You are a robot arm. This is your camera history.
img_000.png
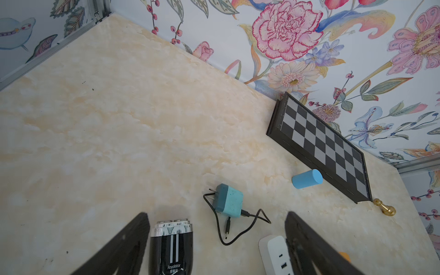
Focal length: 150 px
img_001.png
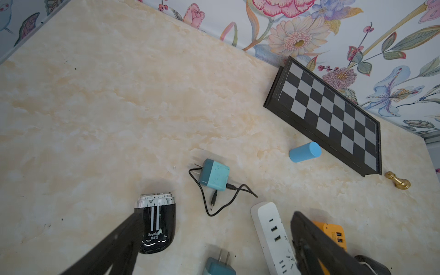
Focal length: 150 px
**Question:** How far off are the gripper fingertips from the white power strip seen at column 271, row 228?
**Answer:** 20.9 centimetres

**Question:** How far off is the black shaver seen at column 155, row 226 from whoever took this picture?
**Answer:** 20.7 centimetres

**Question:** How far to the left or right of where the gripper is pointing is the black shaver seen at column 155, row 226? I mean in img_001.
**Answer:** left 8.3 centimetres

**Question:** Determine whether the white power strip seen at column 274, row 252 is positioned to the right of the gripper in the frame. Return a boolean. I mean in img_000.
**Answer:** true

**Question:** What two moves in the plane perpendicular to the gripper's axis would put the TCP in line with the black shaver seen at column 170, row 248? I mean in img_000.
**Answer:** left 6.0 centimetres, down 11.9 centimetres

